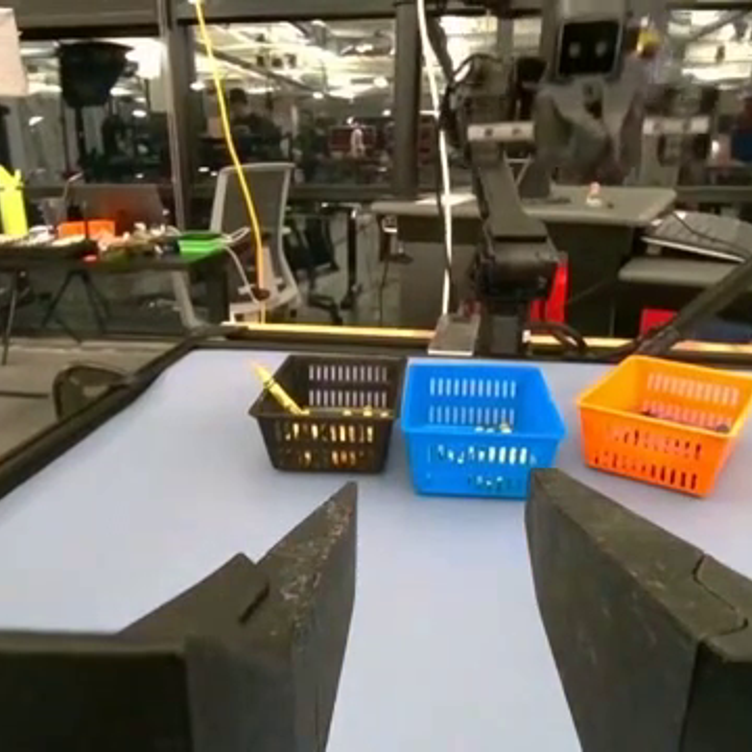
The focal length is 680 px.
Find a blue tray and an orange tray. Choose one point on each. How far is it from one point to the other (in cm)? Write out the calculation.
Blue tray: at (458, 397), depth ≈ 59.7 cm
Orange tray: at (694, 400), depth ≈ 59.2 cm
Gap in the image plane ≈ 20.7 cm
Depth gap = 59.7 - 59.2 = 0.5 cm
Straight-line distance = sqrt(gap in the image plane^2 + depth gap^2) = sqrt(20.7^2 + 0.5^2) = 20.7 cm
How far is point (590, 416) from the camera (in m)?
0.506
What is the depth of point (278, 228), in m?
2.684
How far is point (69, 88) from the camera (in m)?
3.471
